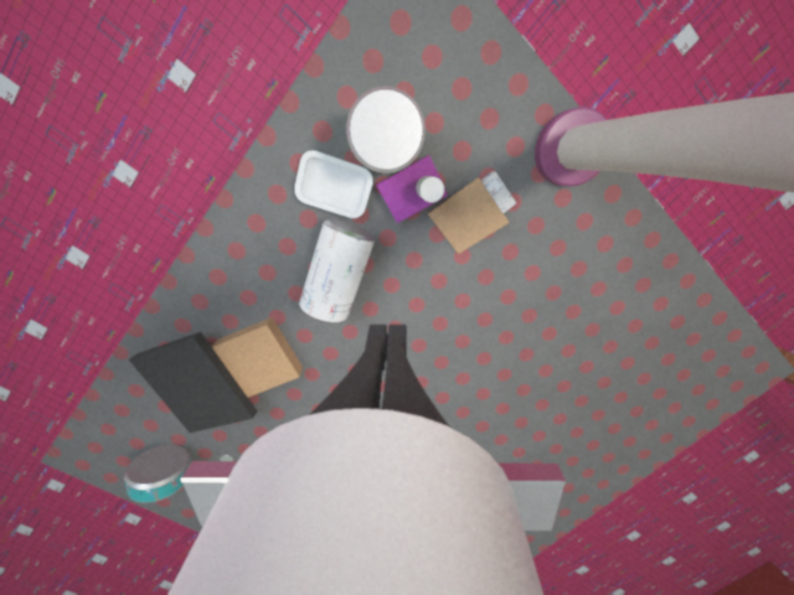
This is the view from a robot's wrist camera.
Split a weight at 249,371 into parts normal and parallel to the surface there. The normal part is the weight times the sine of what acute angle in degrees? 90
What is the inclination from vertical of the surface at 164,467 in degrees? 0
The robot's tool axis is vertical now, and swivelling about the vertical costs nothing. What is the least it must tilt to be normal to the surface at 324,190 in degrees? 0
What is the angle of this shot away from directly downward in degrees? 21
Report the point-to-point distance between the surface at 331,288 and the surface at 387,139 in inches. 7
